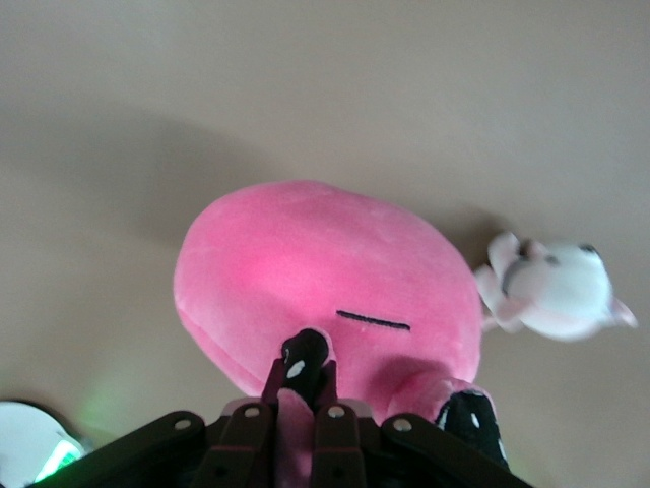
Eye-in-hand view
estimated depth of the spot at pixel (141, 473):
10 cm.
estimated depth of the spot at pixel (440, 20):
45 cm.
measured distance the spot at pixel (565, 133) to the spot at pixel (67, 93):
61 cm.
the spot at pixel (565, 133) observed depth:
51 cm.
